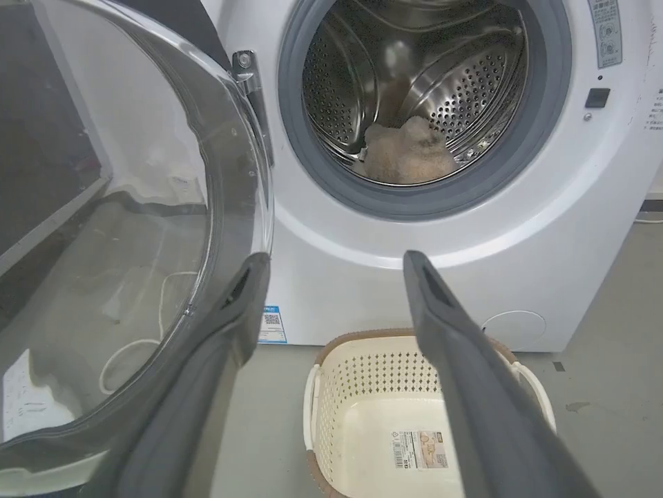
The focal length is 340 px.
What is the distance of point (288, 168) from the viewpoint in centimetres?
46.1

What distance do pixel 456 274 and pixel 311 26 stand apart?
39.0cm

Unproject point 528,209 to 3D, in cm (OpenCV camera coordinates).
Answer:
(27.5, -5.4, 45.5)

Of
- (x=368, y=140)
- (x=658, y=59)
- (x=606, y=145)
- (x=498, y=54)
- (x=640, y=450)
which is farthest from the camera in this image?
(x=368, y=140)

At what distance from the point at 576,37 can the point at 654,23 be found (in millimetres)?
69

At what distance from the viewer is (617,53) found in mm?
332

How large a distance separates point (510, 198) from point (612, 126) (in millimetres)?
140

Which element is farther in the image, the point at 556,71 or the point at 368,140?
the point at 368,140

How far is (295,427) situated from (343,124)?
0.628 metres

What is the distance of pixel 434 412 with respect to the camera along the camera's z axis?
1.856ft

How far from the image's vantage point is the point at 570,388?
0.583 m

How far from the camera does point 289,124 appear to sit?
421 millimetres

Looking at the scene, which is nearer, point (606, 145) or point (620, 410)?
point (606, 145)

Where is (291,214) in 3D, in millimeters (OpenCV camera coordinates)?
(-59, -51, 502)

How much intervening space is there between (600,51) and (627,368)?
0.576 m

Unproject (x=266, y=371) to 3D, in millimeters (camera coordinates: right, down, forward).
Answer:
(-127, 241, 665)

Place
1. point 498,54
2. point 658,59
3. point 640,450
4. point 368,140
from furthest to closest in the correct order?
point 368,140 → point 498,54 → point 640,450 → point 658,59

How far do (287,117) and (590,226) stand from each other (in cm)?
43.1

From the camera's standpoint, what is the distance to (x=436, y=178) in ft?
1.925

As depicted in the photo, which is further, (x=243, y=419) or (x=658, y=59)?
(x=243, y=419)

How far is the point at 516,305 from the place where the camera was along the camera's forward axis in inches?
21.39

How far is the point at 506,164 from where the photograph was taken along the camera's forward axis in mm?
424

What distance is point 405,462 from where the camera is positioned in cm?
51.1
